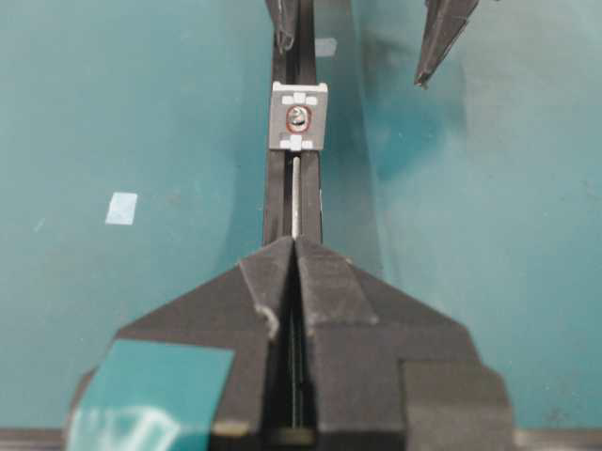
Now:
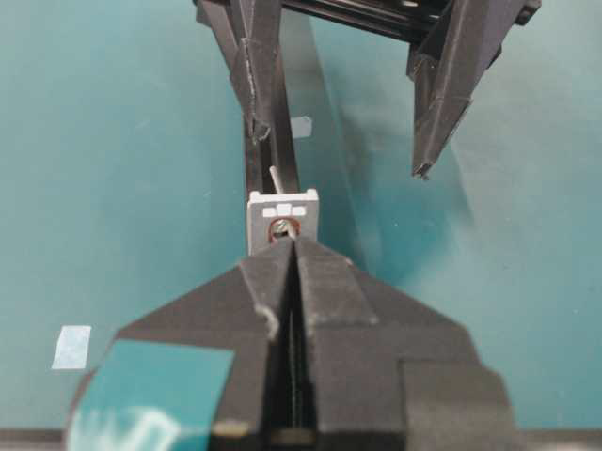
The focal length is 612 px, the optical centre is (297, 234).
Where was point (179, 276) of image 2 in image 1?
[210, 161]
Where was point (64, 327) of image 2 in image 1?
[115, 193]
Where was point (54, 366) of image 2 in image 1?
[107, 221]
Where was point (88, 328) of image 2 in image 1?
[135, 195]
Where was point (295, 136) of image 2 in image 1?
[320, 54]
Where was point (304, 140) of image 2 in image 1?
[328, 59]
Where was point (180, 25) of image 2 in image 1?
out of view
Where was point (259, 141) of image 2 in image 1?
[285, 51]
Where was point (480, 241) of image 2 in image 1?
[472, 150]
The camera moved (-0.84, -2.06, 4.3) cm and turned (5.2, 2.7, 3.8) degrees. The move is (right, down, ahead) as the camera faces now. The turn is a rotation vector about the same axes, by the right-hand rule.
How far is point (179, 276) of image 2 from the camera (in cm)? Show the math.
Same point in image 1: (210, 161)
Lens distortion: small
Corrected for the turn = (210, 161) rotated by (-5.2, -2.7, -3.8) degrees = (178, 223)
Parallax in y = 223 - 276 = -53 px
Pixels from centre = 223 - 234 = -11 px
Depth = (focal length * move down - pixels from centre * move ahead) / parallax = (612 * (-2.06) - (-11) * 4.3) / (-53) = (-1260.72 - (-47.3)) / (-53) = -1213.42 / (-53) = 22.9 cm
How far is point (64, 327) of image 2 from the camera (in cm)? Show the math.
Same point in image 1: (115, 193)
Lens distortion: small
Corrected for the turn = (115, 193) rotated by (-5.2, -2.7, -3.8) degrees = (83, 262)
Parallax in y = 262 - 327 = -65 px
Pixels from centre = 262 - 234 = 28 px
Depth = (focal length * move down - pixels from centre * move ahead) / parallax = (612 * (-2.06) - 28 * 4.3) / (-65) = (-1260.72 - 120.4) / (-65) = -1381.12 / (-65) = 21.2 cm
